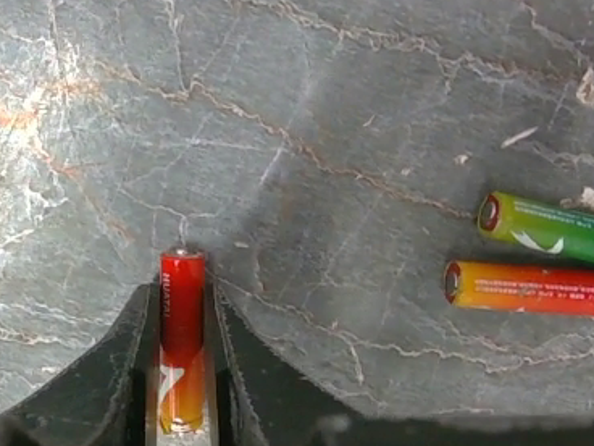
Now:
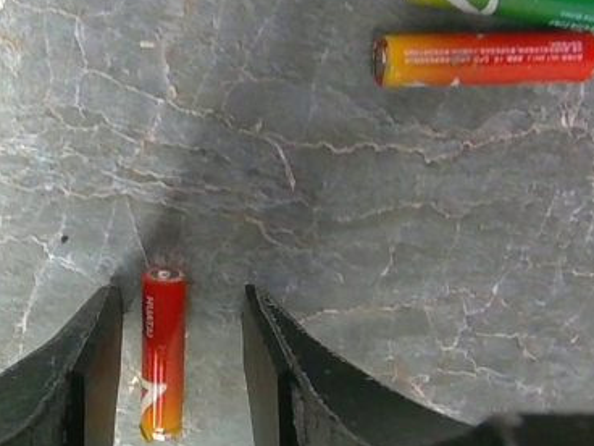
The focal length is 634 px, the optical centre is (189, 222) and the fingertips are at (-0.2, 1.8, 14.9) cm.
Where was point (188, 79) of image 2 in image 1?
[275, 278]
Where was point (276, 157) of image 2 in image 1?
[348, 354]
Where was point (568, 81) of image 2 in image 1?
out of view
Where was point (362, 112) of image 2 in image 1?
[430, 321]
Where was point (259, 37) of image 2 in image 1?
[342, 249]
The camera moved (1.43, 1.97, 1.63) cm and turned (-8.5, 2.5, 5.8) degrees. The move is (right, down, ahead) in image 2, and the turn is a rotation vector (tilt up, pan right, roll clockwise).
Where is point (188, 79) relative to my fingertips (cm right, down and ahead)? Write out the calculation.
Match in image 1: (275, 278)
Lens distortion: small
Without the rotation = (275, 278) rotated by (8.5, -2.5, -5.8) degrees = (247, 176)
Parallax in y = 176 - 79 = 97 px
Pixels from centre = 176 - 222 = -46 px
Depth = (focal length * move down - pixels from centre * move ahead) / parallax = (634 * 1.97 - (-46) * 1.63) / 97 = (1248.98 - (-74.98)) / 97 = 1323.96 / 97 = 13.6 cm
Right of the camera = (x - centre x) * depth / focal length = (188 - 189) * 13.6 / 634 = 0.0 cm
Down from the camera = (y - centre y) * depth / focal length = (79 - 222) * 13.6 / 634 = -3.1 cm
From the fingertips = (right, down, depth) - fingertips = (0.0, -3.1, 13.6) - (-0.2, 1.8, 14.9) = (0.2, -4.9, -1.3) cm
Between the fingers? no
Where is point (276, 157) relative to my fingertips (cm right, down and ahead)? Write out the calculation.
Match in image 1: (348, 354)
Lens distortion: small
Without the rotation = (348, 354) rotated by (8.5, -2.5, -5.8) degrees = (324, 243)
Parallax in y = 243 - 157 = 86 px
Pixels from centre = 243 - 222 = 21 px
Depth = (focal length * move down - pixels from centre * move ahead) / parallax = (634 * 1.97 - 21 * 1.63) / 86 = (1248.98 - 34.23) / 86 = 1214.75 / 86 = 14.1 cm
Right of the camera = (x - centre x) * depth / focal length = (276 - 189) * 14.1 / 634 = 1.9 cm
Down from the camera = (y - centre y) * depth / focal length = (157 - 222) * 14.1 / 634 = -1.4 cm
From the fingertips = (right, down, depth) - fingertips = (1.9, -1.4, 14.1) - (-0.2, 1.8, 14.9) = (2.1, -3.2, -0.8) cm
Between the fingers? no
